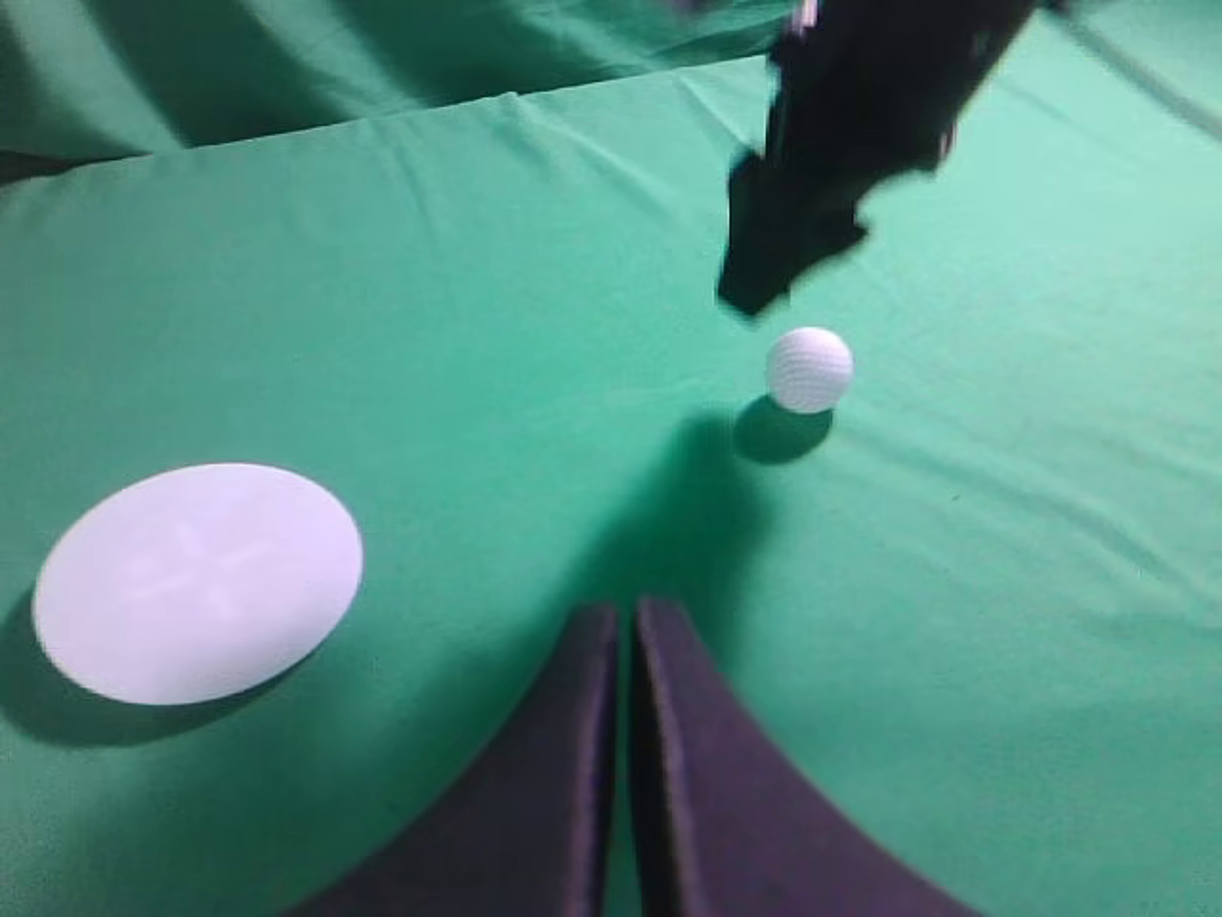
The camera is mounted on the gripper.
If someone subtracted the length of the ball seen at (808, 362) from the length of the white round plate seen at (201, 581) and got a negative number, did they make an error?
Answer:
yes
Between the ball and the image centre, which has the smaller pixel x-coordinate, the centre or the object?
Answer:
the centre
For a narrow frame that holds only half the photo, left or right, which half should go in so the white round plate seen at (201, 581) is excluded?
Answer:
right
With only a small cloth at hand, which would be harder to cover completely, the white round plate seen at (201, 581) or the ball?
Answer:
the white round plate
